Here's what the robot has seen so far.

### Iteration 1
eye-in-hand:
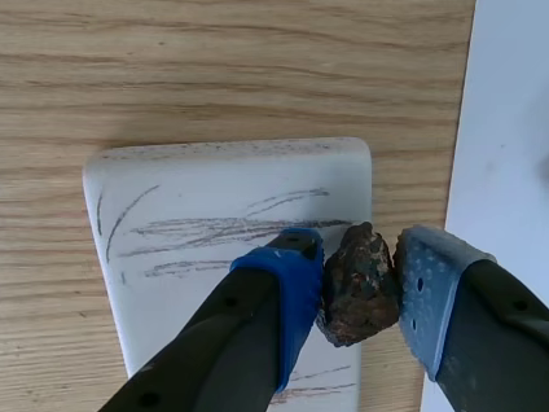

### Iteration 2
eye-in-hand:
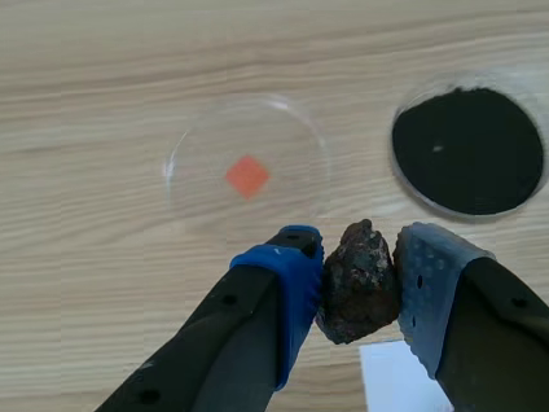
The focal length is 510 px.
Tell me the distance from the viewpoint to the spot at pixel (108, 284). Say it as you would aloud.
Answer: twenty-eight centimetres
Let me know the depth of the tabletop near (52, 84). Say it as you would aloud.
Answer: thirty-three centimetres
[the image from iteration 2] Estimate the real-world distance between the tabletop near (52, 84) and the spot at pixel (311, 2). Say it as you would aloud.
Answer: seventeen centimetres
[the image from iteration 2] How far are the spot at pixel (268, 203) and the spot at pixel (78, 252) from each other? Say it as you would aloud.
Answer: eleven centimetres
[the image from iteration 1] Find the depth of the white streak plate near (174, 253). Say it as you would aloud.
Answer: twelve centimetres
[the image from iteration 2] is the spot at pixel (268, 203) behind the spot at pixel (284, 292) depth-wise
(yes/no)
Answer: yes
